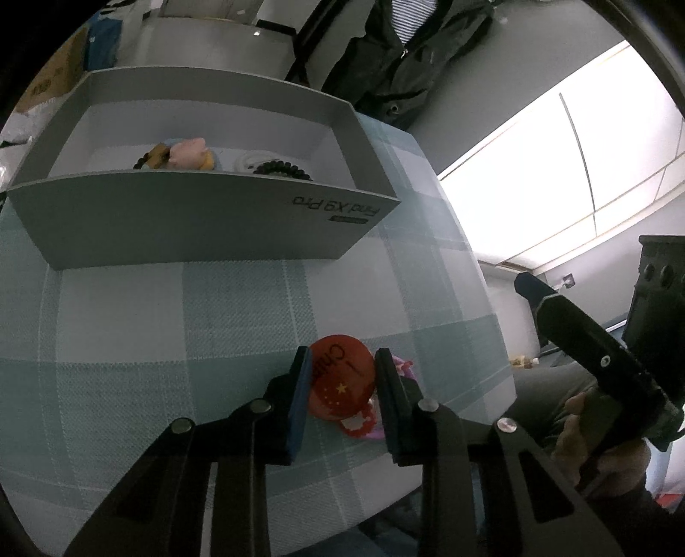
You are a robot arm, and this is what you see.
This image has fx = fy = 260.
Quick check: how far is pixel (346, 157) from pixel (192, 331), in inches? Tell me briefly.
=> The distance from pixel (346, 157) to pixel (192, 331) is 5.5 inches.
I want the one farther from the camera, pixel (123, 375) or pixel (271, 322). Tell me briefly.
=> Comparing pixel (271, 322) and pixel (123, 375), the more distant object is pixel (271, 322).
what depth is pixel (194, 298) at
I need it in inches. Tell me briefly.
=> The estimated depth of pixel (194, 298) from the camera is 4.6 inches.
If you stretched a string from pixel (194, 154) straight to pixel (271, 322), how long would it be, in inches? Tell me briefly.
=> As the crow flies, pixel (194, 154) to pixel (271, 322) is 4.1 inches.
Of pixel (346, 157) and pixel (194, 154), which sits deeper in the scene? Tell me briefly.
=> For pixel (346, 157) versus pixel (194, 154), the deeper object is pixel (346, 157).
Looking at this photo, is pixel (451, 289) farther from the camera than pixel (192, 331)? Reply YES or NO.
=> YES
